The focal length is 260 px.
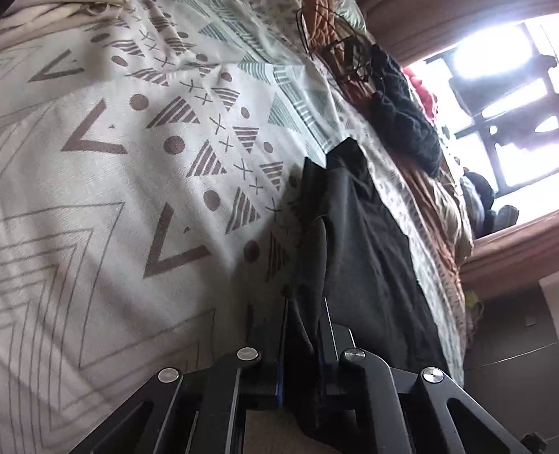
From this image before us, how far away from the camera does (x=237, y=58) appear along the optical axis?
0.27 metres

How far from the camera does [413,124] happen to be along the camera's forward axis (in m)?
0.65

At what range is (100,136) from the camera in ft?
0.36

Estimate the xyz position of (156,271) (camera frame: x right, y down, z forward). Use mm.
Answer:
(-64, 22, 120)

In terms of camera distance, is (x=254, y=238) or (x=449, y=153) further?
(x=449, y=153)

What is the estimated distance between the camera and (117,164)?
0.388 feet

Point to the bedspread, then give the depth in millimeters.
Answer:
(87, 206), 99 millimeters

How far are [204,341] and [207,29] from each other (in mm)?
343

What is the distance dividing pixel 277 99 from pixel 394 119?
0.50 meters

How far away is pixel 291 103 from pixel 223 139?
18.8 cm

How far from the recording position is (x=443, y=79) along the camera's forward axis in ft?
5.09

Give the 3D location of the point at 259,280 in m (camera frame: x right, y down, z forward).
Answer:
(-0.014, 0.037, 0.172)

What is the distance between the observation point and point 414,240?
23.40 inches

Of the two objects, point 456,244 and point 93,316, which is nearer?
point 93,316

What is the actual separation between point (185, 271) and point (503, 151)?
9.062 ft

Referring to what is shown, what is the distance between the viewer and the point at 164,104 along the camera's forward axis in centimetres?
15.5

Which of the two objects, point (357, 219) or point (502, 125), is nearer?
point (357, 219)

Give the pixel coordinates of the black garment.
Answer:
[363,248]

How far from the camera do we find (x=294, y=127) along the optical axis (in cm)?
32.0
